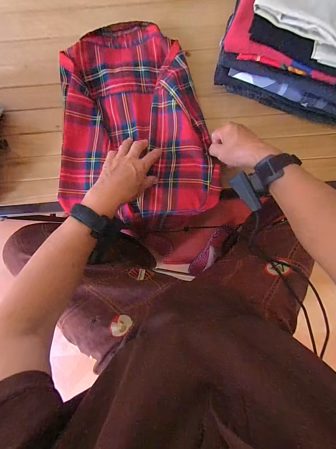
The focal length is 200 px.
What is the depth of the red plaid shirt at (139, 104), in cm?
41.6
